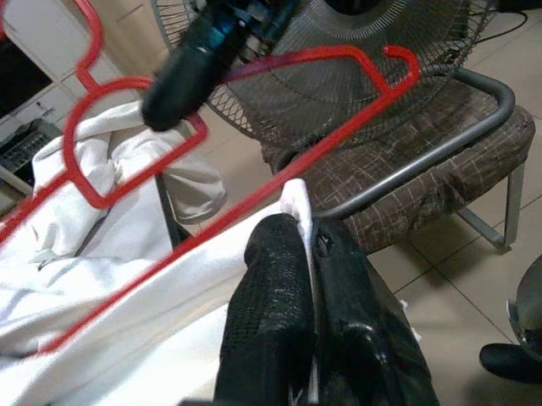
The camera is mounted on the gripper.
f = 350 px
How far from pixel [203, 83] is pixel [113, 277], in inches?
About 4.7 inches.

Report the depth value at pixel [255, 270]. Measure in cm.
The camera is 7.0 centimeters from pixel [255, 270].

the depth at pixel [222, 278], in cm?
11.2 centimeters.

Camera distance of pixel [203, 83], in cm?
Estimated at 18.2 centimeters.

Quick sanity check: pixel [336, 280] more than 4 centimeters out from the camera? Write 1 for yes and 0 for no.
1

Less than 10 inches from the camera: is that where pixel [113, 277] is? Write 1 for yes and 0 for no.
1

